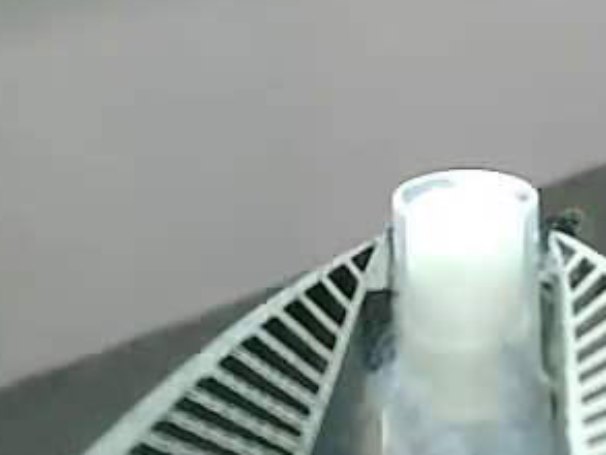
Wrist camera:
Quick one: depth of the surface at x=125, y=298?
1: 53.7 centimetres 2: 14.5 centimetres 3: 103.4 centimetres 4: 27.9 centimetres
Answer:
1
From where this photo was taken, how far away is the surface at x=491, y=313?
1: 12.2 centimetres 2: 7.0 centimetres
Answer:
1
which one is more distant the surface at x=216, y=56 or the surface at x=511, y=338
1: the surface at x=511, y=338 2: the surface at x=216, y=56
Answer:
2
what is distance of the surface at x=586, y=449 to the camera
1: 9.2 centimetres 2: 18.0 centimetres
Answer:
1
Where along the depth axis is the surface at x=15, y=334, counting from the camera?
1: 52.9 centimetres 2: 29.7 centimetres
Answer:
1
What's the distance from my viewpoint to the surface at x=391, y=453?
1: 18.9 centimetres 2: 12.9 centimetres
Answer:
2
